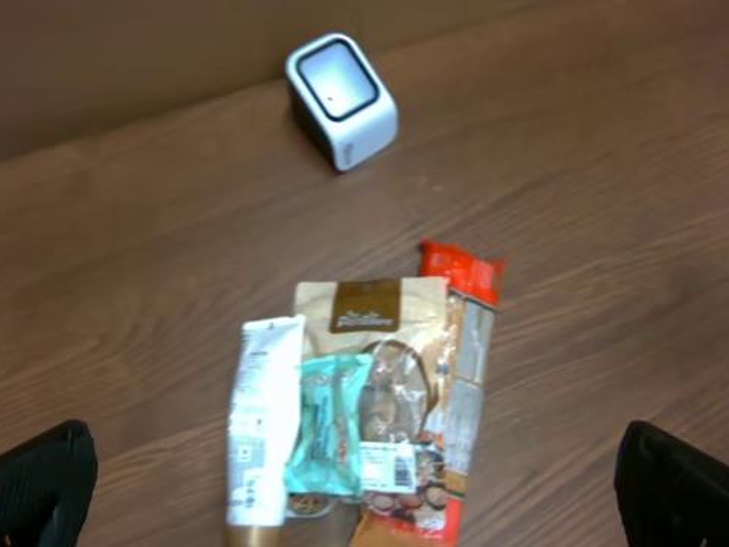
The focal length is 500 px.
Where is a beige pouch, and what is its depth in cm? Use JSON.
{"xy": [369, 310], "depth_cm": 49.6}
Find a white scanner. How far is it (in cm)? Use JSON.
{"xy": [339, 101], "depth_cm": 54.6}
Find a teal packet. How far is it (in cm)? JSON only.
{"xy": [334, 426], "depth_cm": 44.3}
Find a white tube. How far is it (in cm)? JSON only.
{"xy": [266, 411], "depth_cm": 45.5}
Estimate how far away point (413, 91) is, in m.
0.644
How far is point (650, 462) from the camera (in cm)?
7.9
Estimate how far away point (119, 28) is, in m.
0.515
